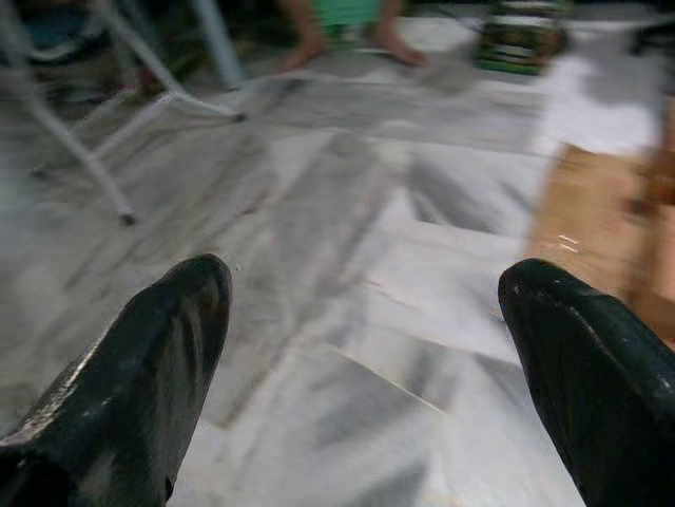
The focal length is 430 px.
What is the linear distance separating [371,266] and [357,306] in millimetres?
106

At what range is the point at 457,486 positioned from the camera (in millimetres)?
681

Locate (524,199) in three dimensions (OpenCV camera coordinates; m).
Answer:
(0.443, -0.120, 1.008)

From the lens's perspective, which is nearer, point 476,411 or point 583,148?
point 476,411

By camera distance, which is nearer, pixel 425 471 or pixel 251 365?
pixel 425 471

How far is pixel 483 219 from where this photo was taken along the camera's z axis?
0.992 meters

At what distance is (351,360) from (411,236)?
1.079ft

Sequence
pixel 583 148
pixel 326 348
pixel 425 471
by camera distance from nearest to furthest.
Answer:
1. pixel 425 471
2. pixel 326 348
3. pixel 583 148

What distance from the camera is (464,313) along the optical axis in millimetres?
861

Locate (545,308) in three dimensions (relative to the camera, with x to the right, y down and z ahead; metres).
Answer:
(0.039, 0.011, 0.080)

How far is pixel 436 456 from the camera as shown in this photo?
0.713 m

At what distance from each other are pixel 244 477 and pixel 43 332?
2.112 feet

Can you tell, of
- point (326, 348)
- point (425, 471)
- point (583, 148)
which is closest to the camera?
point (425, 471)

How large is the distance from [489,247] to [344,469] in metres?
0.541

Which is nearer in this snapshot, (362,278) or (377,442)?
(377,442)

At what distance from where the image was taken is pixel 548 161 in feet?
3.509

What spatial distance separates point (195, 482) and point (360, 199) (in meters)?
0.715

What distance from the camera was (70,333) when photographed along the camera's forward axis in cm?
101.0

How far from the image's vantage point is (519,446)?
699 millimetres

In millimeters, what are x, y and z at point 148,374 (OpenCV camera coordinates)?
(-27, 18, 62)

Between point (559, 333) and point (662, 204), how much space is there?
988mm

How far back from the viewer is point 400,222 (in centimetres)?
103.1

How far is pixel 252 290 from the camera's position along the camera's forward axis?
98.9 cm
